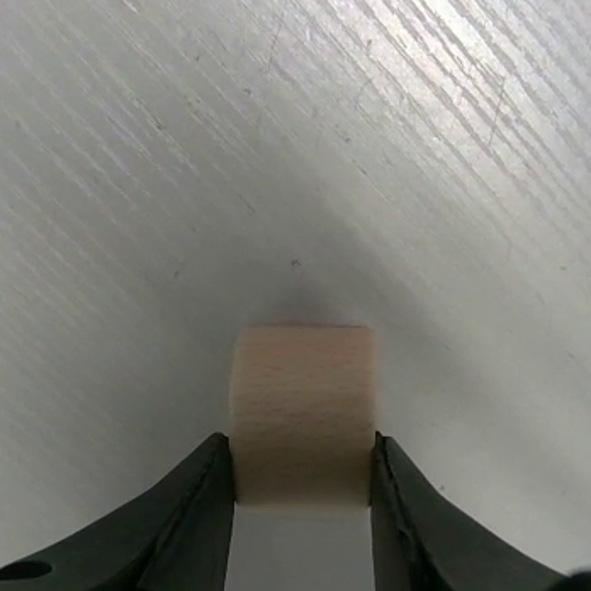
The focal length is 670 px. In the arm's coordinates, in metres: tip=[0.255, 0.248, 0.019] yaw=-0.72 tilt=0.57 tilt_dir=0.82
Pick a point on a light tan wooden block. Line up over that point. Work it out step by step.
Light tan wooden block: pixel (301, 406)
Going straight down, the gripper lands at: (303, 452)
Offset right in the picture ≈ -0.001 m
Offset up in the picture ≈ 0.016 m
Picture right, in the arm's axes = (cos(yaw), sin(yaw)) = (cos(-0.72), sin(-0.72)) = (0.752, -0.659)
Picture up, in the arm's axes = (-sin(yaw), cos(yaw)) = (0.659, 0.752)
Move = offset right · picture right + offset up · picture up = -0.001 · (0.752, -0.659) + 0.016 · (0.659, 0.752) = (0.010, 0.013) m
Goal = tip + move = (0.255, 0.248) + (0.010, 0.013) = (0.265, 0.261) m
Length of the move = √(0.010² + 0.013²) = 0.016 m
Lined up before the move (within 0.02 m)? 0.016 < 0.02, so yes
